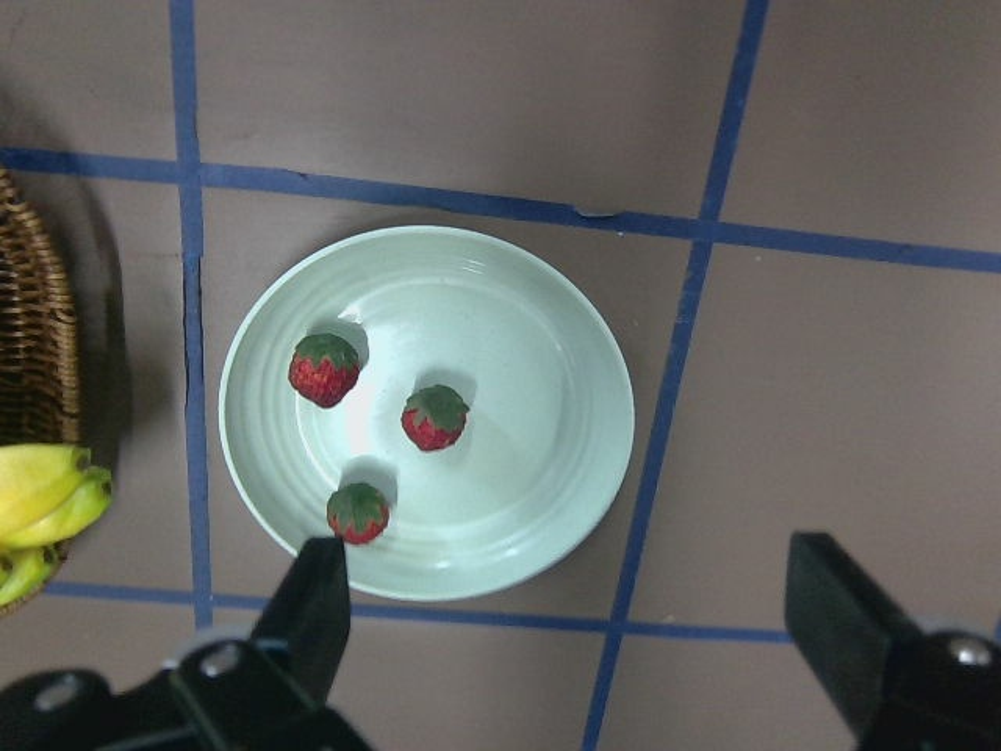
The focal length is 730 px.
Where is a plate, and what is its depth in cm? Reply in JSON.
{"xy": [449, 305], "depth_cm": 34.6}
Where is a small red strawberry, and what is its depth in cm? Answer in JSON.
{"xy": [324, 366], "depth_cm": 32.9}
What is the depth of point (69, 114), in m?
0.32
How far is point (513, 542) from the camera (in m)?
0.39
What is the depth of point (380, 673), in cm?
43.8
